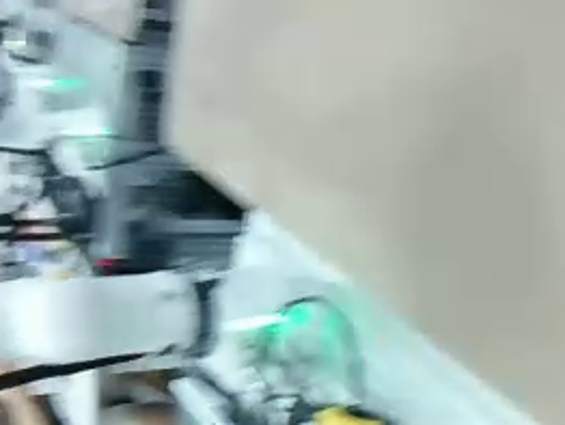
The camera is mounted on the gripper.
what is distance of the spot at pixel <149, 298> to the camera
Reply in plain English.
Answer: The estimated depth of the spot at pixel <149, 298> from the camera is 106.0 cm.
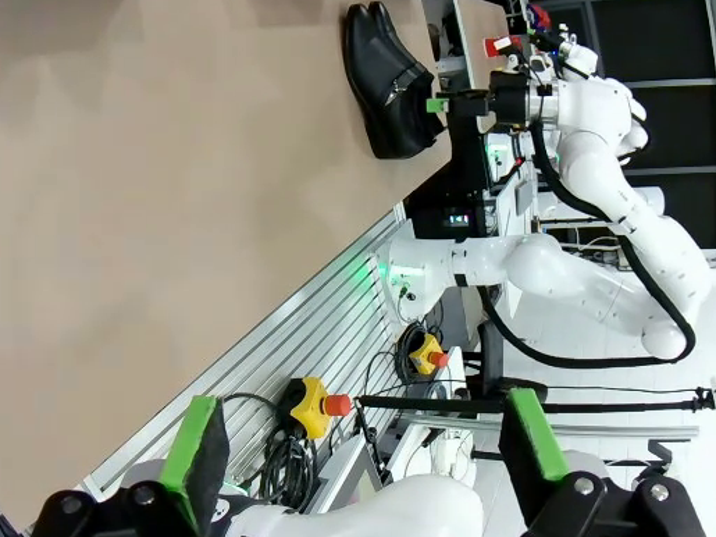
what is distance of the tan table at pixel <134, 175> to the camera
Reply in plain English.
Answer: The estimated depth of the tan table at pixel <134, 175> from the camera is 42.2 cm.
